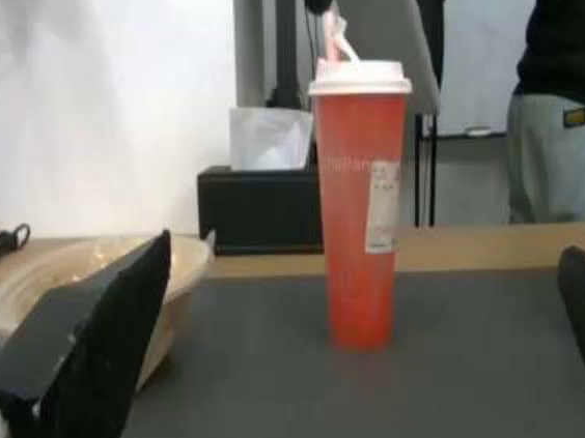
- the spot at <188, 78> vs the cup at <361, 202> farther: The spot at <188, 78>.
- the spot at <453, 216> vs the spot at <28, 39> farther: The spot at <453, 216>.
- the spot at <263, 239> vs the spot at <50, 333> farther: The spot at <263, 239>.
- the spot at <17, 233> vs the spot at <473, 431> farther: The spot at <17, 233>.
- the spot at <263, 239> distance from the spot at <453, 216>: 2413 millimetres.
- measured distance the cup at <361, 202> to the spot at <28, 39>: 740 millimetres.
